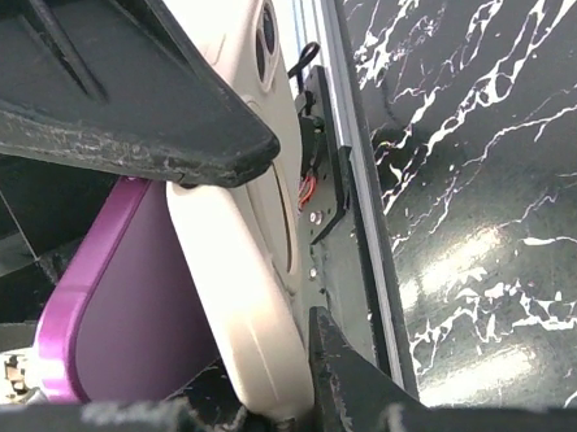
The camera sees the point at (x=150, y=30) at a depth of 117 mm.
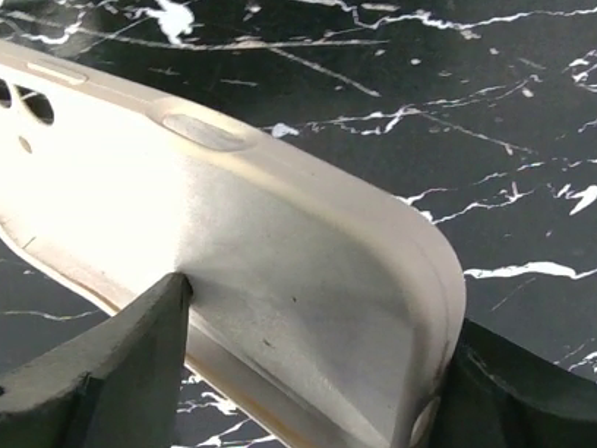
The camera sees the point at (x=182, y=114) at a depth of 110 mm.
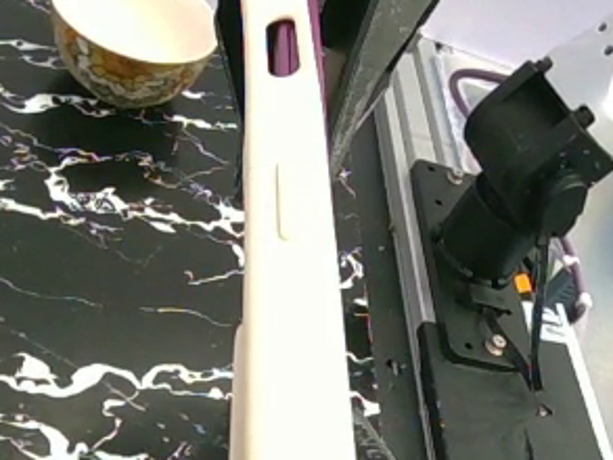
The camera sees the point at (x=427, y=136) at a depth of 720 mm.
